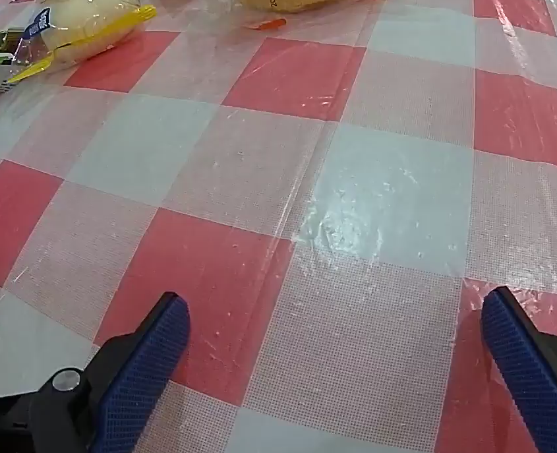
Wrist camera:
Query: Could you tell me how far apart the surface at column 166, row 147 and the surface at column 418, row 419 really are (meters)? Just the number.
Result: 0.141
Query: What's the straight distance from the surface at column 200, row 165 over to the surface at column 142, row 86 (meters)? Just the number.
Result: 0.071
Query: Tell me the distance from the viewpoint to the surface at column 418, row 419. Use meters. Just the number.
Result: 0.101
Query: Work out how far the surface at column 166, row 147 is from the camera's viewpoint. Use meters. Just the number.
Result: 0.168
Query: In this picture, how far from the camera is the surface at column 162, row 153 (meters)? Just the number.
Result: 0.167
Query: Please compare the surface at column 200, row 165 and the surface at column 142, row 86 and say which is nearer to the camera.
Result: surface at column 200, row 165
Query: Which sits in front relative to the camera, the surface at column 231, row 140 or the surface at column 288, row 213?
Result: surface at column 288, row 213
